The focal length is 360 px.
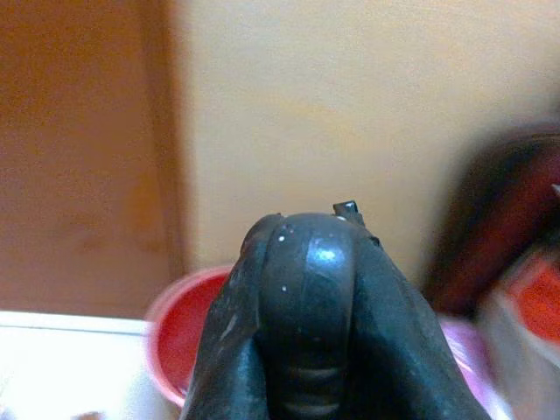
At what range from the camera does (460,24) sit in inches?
15.89

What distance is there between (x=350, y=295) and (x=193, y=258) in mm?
664

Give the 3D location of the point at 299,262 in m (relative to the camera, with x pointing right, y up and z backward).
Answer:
(0.003, -0.010, -0.060)

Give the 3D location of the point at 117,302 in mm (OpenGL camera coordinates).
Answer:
(-367, -219, -793)

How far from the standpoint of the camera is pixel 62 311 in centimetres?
82.6

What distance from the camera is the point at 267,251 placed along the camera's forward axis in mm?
68

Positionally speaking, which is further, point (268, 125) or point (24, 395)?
point (24, 395)

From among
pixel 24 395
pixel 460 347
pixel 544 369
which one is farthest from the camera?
pixel 24 395

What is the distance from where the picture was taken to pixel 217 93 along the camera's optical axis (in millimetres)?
471

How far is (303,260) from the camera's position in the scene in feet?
0.197

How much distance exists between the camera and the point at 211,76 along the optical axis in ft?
1.495

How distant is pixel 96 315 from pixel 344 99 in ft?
2.457

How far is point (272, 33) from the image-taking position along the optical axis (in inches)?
16.41

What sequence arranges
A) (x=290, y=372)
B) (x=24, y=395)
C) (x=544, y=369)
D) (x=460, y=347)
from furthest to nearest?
1. (x=24, y=395)
2. (x=460, y=347)
3. (x=544, y=369)
4. (x=290, y=372)

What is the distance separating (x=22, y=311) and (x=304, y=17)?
90.8cm

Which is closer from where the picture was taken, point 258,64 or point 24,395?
point 258,64

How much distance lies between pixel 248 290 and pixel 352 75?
0.433m

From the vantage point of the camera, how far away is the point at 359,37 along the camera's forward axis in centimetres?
41.6

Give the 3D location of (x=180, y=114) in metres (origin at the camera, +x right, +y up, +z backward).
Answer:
(-0.137, 0.127, -0.488)

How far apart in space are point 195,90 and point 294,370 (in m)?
0.463

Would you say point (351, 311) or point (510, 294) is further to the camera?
point (510, 294)

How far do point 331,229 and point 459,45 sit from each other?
0.453 meters

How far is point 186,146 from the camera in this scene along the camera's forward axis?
522 mm
